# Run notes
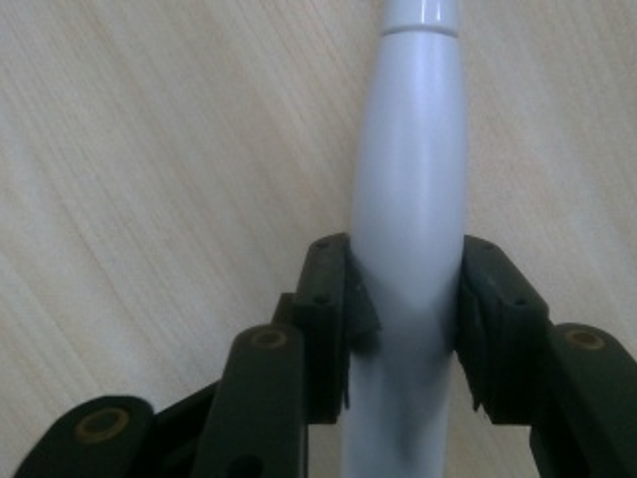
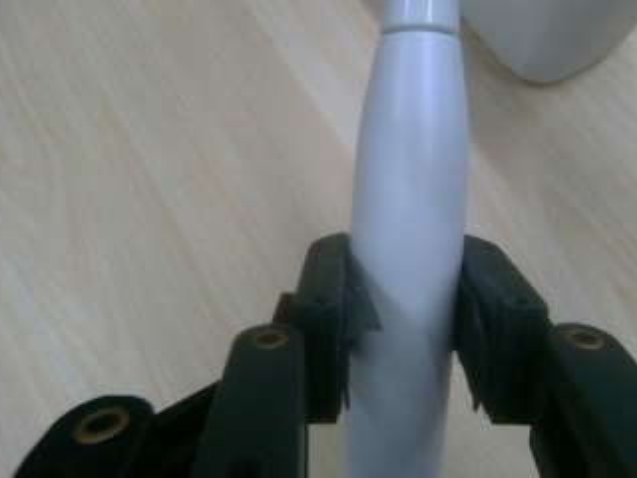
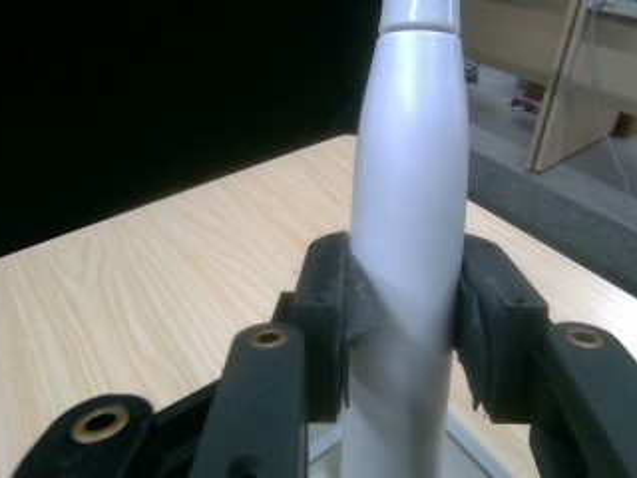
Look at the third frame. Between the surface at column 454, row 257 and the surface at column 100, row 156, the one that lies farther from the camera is the surface at column 100, row 156.
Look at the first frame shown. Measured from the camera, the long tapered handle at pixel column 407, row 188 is 3.3 inches away.
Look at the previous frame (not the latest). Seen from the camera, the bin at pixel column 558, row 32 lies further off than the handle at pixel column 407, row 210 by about 3.3 inches.
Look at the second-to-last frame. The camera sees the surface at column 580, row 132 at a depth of 7.4 inches.
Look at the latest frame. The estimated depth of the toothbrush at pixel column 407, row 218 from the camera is 3.4 inches.
